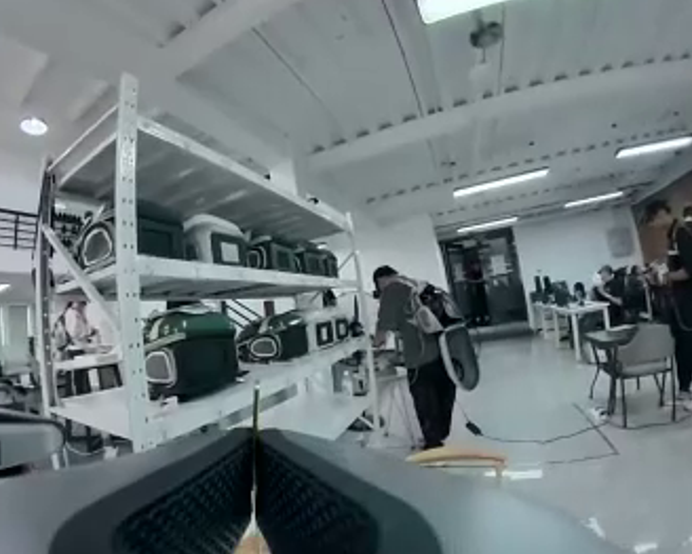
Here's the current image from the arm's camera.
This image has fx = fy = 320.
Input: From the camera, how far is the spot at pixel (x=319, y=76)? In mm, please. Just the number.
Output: 2083
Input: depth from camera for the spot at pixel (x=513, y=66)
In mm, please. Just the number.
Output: 2256
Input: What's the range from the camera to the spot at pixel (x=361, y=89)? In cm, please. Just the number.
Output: 233.3
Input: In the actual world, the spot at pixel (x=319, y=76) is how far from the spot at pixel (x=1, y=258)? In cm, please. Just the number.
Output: 642.0
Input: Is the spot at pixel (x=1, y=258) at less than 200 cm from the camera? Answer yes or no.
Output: no
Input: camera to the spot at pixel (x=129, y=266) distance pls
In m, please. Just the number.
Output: 0.628
